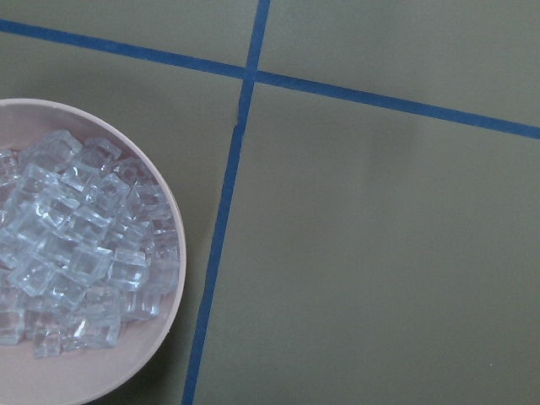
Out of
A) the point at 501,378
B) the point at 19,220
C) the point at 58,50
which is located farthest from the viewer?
the point at 501,378

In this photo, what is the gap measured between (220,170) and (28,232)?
0.501 feet

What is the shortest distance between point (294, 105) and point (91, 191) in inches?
6.99

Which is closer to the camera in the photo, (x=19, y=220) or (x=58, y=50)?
(x=19, y=220)

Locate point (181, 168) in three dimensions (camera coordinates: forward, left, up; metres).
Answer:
(0.340, 0.078, 0.029)

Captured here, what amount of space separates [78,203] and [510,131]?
14.25 inches

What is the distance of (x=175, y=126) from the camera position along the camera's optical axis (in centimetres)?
33.8

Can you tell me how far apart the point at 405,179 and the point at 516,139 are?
0.105m

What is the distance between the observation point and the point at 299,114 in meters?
0.339

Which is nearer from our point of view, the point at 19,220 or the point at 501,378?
the point at 19,220

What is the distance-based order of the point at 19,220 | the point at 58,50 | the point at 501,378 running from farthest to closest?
the point at 501,378
the point at 58,50
the point at 19,220

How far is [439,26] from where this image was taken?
33.7cm

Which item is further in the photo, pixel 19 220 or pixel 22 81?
pixel 22 81

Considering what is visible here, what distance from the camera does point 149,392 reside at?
350mm

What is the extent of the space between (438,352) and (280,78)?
283 millimetres

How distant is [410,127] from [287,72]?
0.386 ft

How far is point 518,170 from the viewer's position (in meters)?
0.346

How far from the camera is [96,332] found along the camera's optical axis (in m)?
0.298

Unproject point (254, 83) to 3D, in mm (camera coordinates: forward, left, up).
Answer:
(337, 14, 101)

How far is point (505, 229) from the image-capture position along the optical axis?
1.144ft

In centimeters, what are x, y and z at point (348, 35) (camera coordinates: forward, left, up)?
(33.6, -6.7, 14.3)

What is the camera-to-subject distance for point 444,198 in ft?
1.136

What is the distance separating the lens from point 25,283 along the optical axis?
284mm
